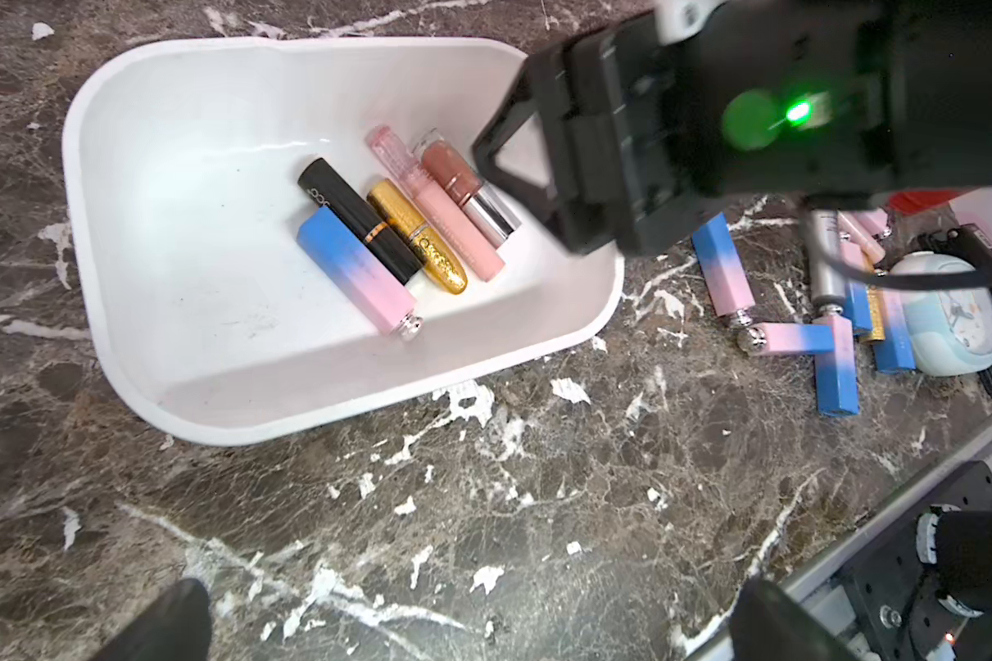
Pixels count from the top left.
How far should the end effector advance along its axis to be level with the white storage box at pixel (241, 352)?
[A] 16.9 cm
[B] 30.6 cm
[C] 55.4 cm
Answer: [A]
Should the jaws be shifted right to match up with the white storage box?
[A] No
[B] Yes
Answer: [A]
